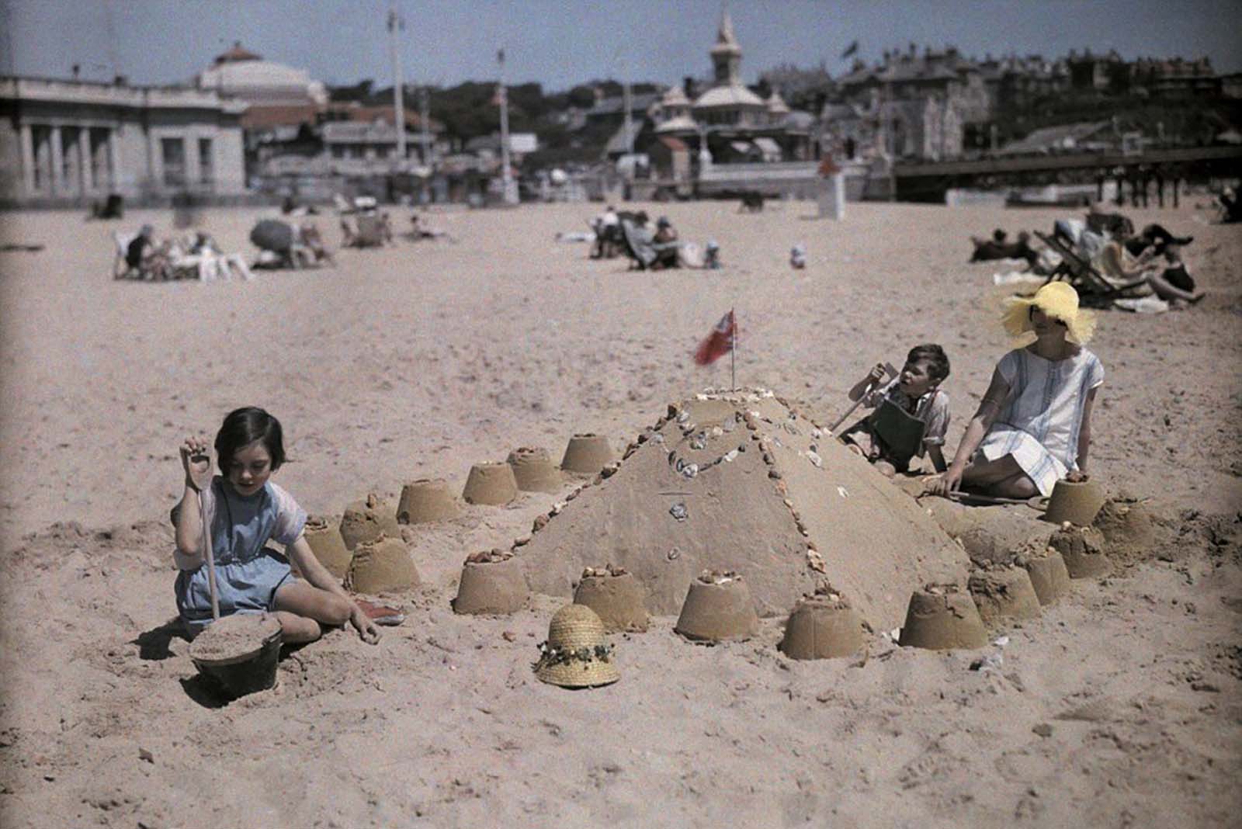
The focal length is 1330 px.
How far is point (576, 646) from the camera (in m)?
4.441
